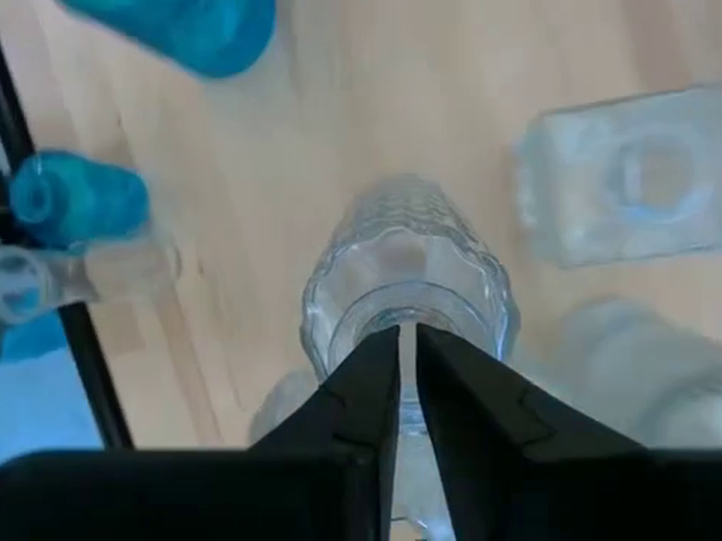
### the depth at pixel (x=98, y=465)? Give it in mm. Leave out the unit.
35

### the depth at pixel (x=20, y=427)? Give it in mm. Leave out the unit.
1476

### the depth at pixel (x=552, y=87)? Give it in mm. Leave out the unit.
215

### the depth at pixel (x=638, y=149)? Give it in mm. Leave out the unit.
147

